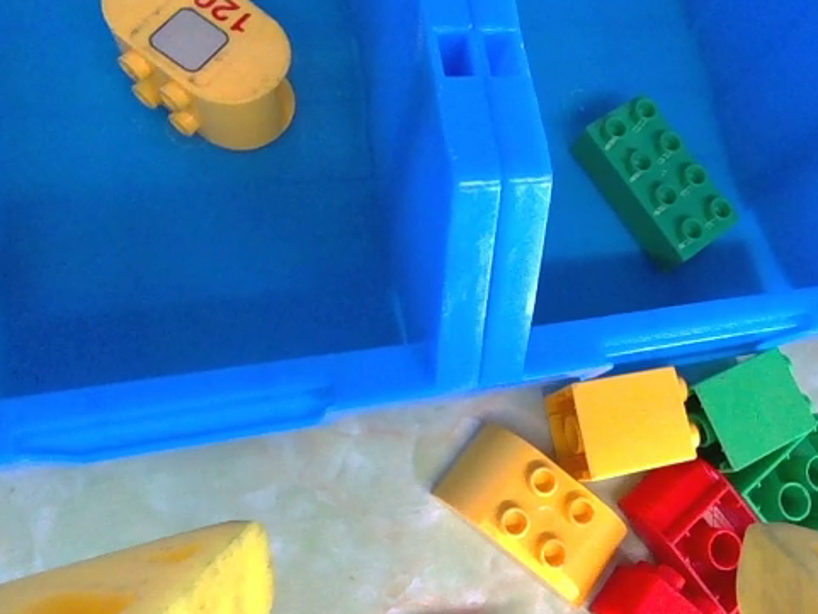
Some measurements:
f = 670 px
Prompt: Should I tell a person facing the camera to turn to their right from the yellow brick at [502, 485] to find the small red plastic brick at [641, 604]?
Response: no

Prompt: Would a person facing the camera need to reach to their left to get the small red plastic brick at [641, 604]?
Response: yes

